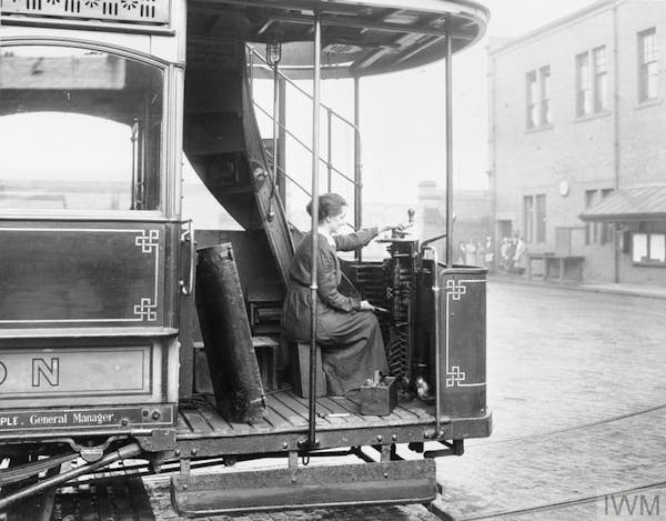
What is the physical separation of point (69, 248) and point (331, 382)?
2219 millimetres

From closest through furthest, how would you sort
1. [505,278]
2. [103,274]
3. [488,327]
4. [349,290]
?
[103,274] < [349,290] < [488,327] < [505,278]

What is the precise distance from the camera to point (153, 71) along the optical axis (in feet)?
14.1

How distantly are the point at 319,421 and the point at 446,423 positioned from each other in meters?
0.75

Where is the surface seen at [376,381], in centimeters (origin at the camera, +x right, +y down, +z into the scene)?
(26, 73, 512)

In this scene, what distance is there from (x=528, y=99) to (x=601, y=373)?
20258mm

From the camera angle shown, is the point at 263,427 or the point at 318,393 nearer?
the point at 263,427

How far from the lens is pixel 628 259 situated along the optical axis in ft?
78.2

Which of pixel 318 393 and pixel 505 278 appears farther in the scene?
pixel 505 278

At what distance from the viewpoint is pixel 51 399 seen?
4.18 meters

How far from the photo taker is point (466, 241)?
32.3 meters

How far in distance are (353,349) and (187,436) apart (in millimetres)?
1599

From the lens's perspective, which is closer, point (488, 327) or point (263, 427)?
point (263, 427)

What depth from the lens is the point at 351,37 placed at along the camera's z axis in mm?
5660

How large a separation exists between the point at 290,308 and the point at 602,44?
22.1 metres

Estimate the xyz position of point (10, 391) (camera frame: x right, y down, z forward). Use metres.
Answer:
(-1.56, 0.63, 4.12)

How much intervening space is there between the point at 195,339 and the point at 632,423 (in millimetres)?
4246

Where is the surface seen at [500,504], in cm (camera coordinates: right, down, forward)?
(109, 160, 557)

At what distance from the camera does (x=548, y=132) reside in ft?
91.6

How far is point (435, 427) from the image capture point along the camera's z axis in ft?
16.2

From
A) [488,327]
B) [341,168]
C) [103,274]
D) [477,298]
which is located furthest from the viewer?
[341,168]

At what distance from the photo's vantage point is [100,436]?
426cm

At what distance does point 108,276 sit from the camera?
13.8 feet
